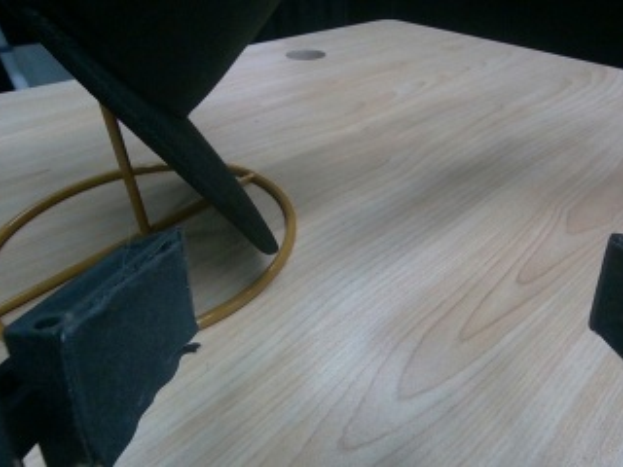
Would you say the brim @ (x=193, y=162) or the point at (x=588, y=78) is farther from the camera? Write null for anything that's not in the picture. point at (x=588, y=78)
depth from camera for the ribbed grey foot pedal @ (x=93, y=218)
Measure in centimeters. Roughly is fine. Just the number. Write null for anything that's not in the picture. null
